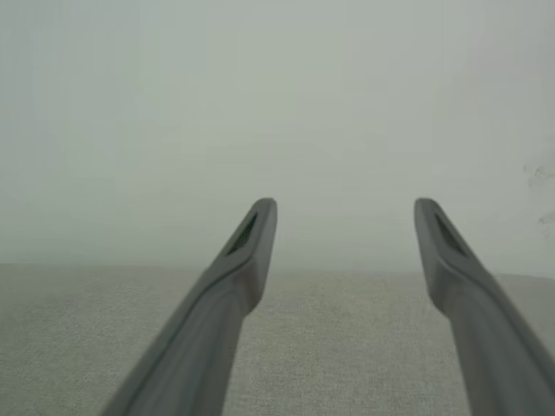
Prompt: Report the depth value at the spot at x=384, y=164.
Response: Estimated at 58.6 cm.

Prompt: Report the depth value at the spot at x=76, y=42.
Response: Estimated at 64.0 cm.

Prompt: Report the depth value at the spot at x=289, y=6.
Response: Estimated at 53.1 cm.

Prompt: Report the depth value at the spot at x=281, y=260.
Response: Estimated at 69.8 cm.

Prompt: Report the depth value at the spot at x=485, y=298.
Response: Estimated at 6.8 cm.

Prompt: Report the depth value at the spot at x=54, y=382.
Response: Estimated at 35.6 cm.

